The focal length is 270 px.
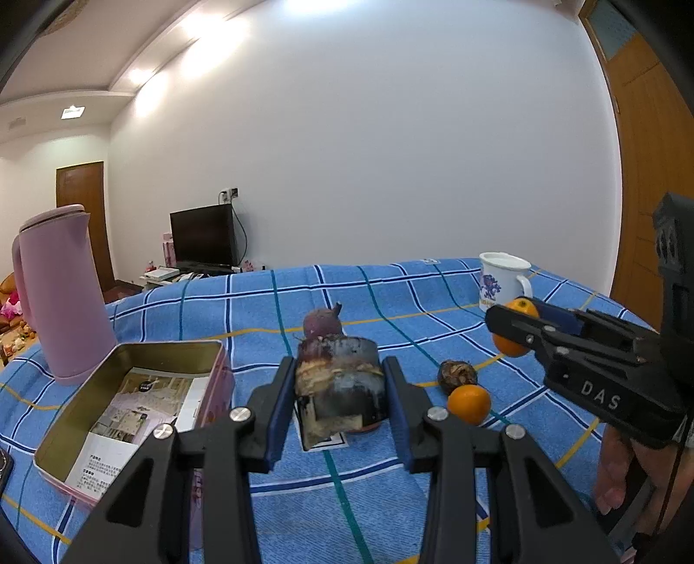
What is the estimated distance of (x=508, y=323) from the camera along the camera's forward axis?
0.136m

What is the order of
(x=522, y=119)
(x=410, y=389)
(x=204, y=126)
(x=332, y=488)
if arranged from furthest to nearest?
(x=204, y=126), (x=522, y=119), (x=332, y=488), (x=410, y=389)

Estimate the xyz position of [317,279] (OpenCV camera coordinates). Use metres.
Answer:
(-0.036, -0.028, 0.441)

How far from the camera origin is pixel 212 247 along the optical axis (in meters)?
1.765

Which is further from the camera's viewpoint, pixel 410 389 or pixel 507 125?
pixel 507 125

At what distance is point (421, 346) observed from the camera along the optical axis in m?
0.324

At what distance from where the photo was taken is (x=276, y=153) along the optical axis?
4.860 ft

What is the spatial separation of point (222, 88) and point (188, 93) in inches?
20.79

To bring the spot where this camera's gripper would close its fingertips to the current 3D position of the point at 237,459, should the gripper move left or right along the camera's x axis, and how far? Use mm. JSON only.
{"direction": "left", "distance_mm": 27}

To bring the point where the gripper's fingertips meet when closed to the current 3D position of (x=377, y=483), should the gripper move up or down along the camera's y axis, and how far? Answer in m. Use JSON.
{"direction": "down", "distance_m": 0.096}

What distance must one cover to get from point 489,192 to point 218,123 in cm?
192.1

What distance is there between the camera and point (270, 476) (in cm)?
15.6

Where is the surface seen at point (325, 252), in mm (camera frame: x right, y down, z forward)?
(-84, -263, 1573)

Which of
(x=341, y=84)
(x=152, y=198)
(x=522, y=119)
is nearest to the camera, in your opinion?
(x=522, y=119)

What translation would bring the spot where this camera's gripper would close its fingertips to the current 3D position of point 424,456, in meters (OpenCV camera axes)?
(0.025, 0.011, -0.067)

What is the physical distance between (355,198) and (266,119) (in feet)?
2.792

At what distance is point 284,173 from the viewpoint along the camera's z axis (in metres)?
1.508

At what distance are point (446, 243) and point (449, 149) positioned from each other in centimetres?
49.9

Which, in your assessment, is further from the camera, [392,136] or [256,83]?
[256,83]

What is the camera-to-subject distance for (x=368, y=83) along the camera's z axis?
1.126 m

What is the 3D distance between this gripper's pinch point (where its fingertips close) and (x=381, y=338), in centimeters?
22.5

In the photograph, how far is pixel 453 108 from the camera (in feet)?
3.325

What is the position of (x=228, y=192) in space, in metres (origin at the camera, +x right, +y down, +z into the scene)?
(-0.800, -0.750, 1.694)

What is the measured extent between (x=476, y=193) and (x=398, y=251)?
0.530 m

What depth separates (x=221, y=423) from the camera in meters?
0.071

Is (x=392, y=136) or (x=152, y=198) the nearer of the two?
(x=392, y=136)

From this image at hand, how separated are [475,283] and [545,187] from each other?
104.8 centimetres
